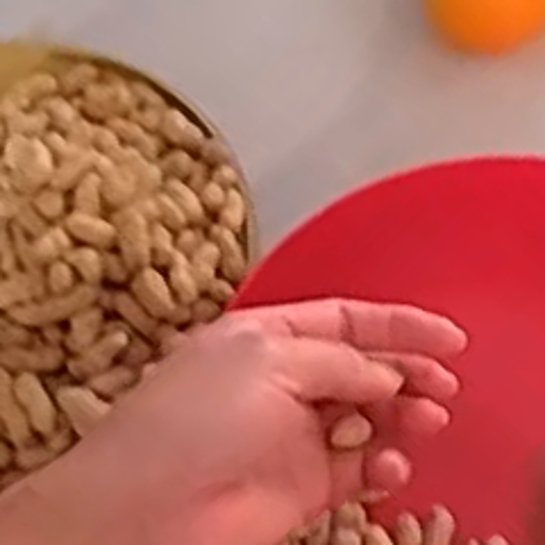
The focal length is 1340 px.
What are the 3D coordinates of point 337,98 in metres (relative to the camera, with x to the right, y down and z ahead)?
(0.031, -0.083, 0.650)

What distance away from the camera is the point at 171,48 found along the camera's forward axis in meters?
0.69

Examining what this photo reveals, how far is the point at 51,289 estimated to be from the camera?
0.55 meters

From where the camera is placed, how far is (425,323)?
0.48 metres

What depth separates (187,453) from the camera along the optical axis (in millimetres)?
403

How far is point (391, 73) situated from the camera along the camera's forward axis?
0.66 meters

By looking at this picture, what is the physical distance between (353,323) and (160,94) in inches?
7.78

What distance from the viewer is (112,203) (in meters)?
0.56

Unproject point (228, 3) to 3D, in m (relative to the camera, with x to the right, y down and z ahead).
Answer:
(-0.023, -0.138, 0.694)

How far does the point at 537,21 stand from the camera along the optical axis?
0.64 metres

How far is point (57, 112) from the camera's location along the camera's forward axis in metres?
0.61

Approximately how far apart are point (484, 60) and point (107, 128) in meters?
0.19

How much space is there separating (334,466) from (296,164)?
0.19 m

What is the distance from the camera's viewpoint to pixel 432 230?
21.10 inches

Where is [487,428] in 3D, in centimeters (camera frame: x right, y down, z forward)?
(8.6, 6.2, 53.4)
